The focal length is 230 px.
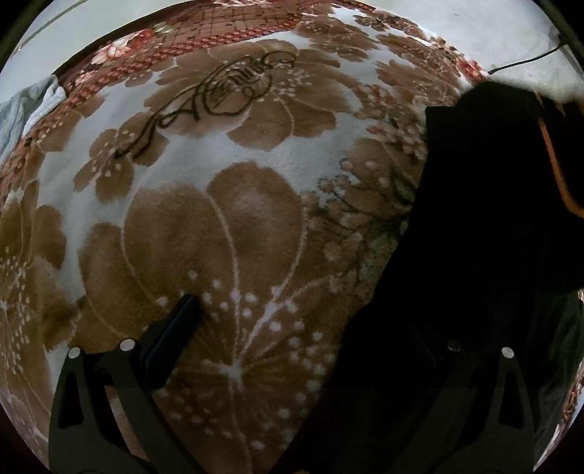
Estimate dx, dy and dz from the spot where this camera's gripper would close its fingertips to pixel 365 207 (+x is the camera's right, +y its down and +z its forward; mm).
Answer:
(45, -54, 6)

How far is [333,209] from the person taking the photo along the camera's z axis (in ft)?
0.427

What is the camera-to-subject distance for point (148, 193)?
0.375 feet

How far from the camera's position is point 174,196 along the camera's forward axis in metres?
0.117

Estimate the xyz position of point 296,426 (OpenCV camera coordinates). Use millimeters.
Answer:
(2, 95, 81)

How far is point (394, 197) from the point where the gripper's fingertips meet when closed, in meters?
0.096

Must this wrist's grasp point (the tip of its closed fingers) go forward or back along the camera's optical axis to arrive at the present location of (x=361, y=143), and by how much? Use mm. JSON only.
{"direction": "forward", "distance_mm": 28}

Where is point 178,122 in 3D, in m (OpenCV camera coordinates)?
(-0.087, -0.087, 0.140)

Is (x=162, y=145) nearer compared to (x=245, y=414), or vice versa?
(x=245, y=414)

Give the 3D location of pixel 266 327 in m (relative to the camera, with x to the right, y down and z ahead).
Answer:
(-0.012, 0.043, 0.098)

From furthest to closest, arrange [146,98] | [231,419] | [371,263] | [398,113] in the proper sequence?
[398,113] → [146,98] → [371,263] → [231,419]

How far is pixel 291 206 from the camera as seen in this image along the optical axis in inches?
4.96

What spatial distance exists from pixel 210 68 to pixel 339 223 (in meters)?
0.211

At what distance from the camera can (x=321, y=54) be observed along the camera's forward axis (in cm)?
21.7

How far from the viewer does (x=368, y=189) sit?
141 mm

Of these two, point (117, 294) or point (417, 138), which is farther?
point (417, 138)

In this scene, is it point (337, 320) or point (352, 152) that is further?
point (352, 152)

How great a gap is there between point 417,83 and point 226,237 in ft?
1.110

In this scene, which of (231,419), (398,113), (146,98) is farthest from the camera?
(398,113)

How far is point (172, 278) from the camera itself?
0.332ft

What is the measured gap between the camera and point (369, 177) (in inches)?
5.74

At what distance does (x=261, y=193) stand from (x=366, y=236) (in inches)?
2.63

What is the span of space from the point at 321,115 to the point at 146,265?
16.6 cm

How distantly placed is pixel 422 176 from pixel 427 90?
0.670ft

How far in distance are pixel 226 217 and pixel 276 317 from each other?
0.058 metres

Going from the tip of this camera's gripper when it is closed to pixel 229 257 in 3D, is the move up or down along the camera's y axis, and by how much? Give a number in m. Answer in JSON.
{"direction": "up", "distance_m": 0.025}

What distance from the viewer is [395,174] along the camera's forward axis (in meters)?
0.152
